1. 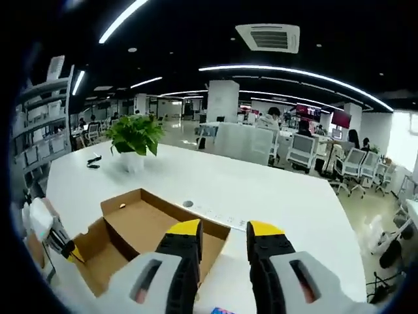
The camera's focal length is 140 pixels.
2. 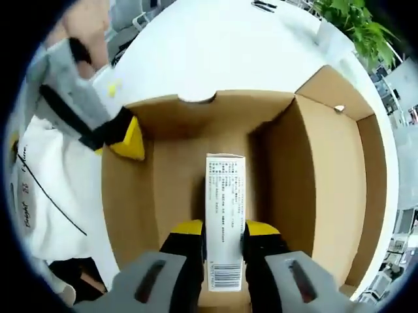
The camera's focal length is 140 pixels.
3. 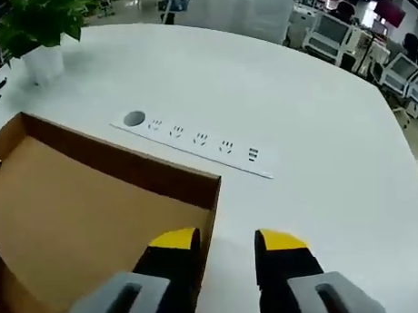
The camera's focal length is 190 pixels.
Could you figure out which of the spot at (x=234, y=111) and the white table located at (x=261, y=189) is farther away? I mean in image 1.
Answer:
The spot at (x=234, y=111).
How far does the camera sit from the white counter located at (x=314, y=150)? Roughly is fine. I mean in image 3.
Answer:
30cm.
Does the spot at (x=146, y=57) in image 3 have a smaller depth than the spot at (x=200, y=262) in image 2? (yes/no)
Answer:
No.
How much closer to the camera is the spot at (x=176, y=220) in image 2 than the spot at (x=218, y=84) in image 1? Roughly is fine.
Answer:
484cm.
